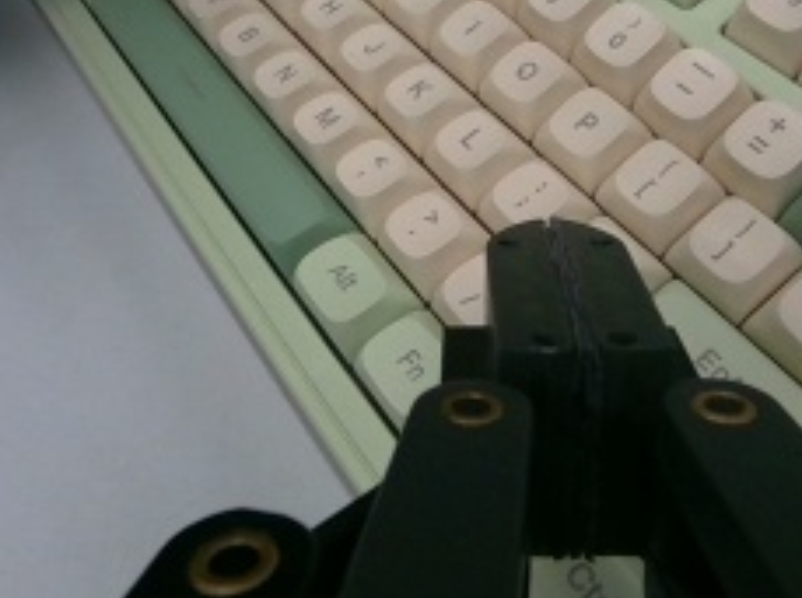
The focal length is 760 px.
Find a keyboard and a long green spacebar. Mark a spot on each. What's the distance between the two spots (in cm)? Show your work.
Keyboard: pixel (443, 47), depth ≈ 17.2 cm
Long green spacebar: pixel (288, 211), depth ≈ 15.8 cm
Gap in the image plane ≈ 4.9 cm
Depth gap = 17.2 − 15.8 = 1.4 cm
Distance = √(gap in the image plane² + depth gap²) = √(4.9² + 1.4²) = 5.1 cm
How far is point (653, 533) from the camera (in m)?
0.075
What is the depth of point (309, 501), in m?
0.153
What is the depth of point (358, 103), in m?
0.172
